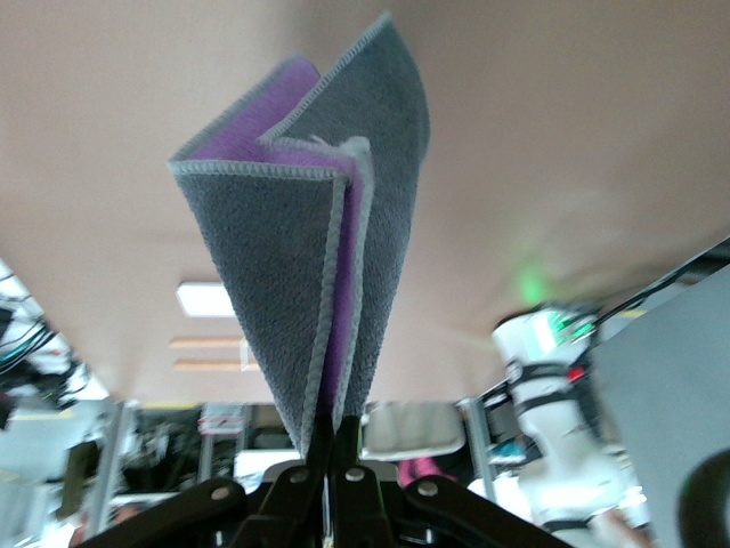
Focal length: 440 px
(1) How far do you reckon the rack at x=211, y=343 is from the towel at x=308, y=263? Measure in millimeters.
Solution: About 870 mm.
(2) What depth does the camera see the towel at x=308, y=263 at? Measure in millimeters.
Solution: Close to 153 mm.
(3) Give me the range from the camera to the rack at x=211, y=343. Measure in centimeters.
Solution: 95.0 cm or so.
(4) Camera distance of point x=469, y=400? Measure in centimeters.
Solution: Depth: 145.8 cm.
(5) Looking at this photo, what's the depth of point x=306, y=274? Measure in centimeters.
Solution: The depth is 15.3 cm.
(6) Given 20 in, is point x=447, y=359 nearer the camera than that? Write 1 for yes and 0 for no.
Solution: 0
